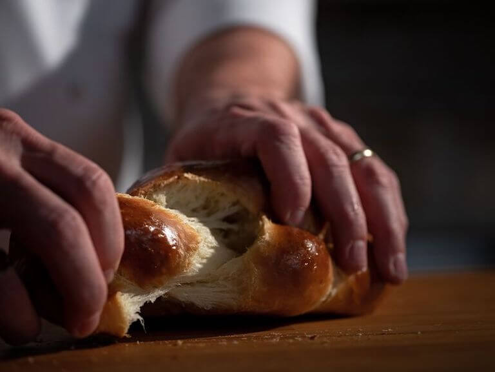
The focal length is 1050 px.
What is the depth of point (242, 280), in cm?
67.4
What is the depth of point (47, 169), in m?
0.60
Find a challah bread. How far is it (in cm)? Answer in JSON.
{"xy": [222, 252], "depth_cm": 68.9}
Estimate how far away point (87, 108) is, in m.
1.03
